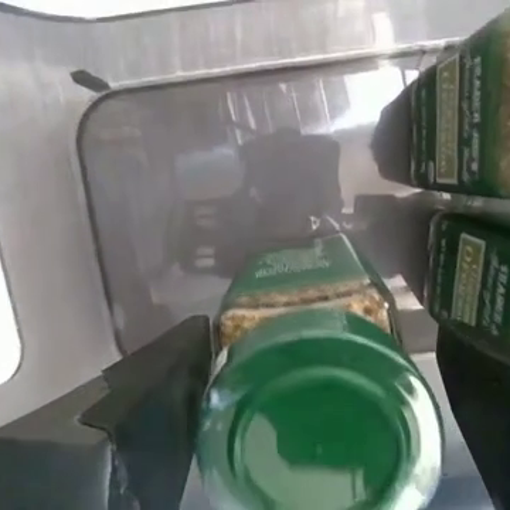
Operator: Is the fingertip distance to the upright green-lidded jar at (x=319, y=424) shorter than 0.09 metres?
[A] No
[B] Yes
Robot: B
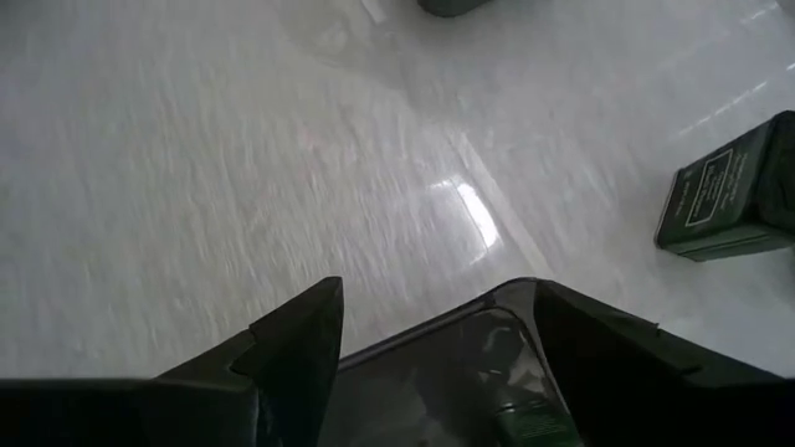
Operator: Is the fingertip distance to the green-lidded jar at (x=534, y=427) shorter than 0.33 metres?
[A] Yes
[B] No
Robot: A
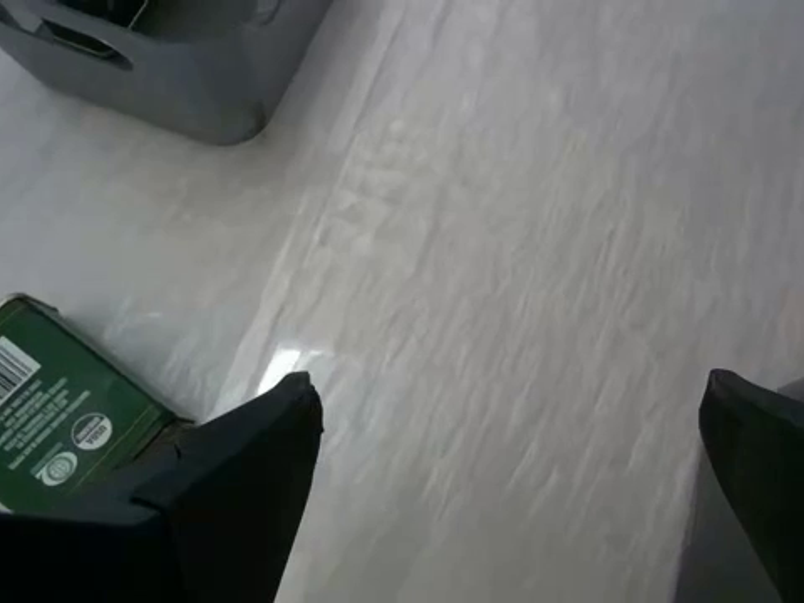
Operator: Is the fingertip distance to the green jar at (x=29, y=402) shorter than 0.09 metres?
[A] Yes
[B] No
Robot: B
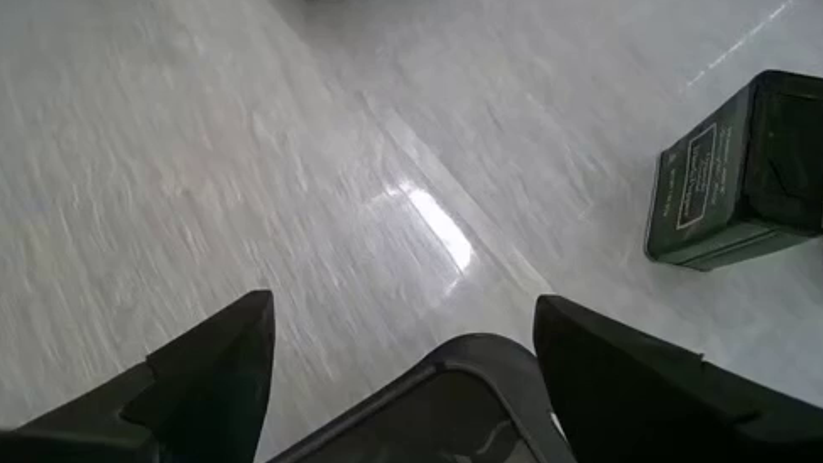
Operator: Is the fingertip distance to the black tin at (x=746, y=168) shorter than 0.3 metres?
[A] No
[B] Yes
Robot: B
